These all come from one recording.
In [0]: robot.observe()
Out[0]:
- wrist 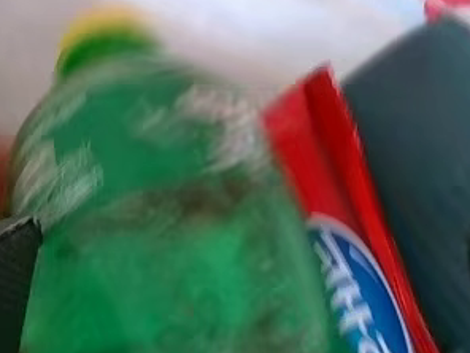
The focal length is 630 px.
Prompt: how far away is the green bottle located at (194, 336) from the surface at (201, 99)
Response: about 0.050 m

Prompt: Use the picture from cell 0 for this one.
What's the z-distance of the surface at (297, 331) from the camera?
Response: about 0.109 m

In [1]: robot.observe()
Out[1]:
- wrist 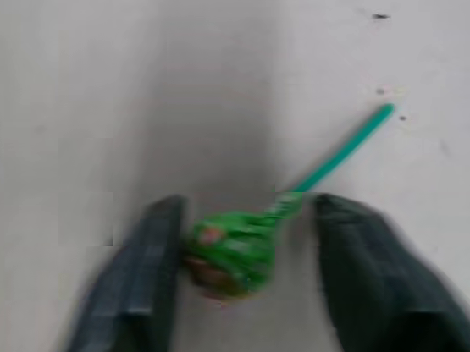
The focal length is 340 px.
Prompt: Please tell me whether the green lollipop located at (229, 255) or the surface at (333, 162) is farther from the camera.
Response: the surface at (333, 162)

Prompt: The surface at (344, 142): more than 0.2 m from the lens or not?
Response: no

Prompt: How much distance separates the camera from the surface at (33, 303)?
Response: about 0.092 m

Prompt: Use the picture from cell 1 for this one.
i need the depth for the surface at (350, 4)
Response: about 0.118 m

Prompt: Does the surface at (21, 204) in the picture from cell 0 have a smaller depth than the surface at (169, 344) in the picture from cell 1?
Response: no

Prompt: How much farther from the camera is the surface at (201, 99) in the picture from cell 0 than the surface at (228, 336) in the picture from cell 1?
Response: 0.045 m

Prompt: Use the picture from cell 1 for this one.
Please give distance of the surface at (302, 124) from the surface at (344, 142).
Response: about 0.015 m

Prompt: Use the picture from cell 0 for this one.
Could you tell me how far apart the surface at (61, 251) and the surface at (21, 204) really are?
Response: about 0.018 m

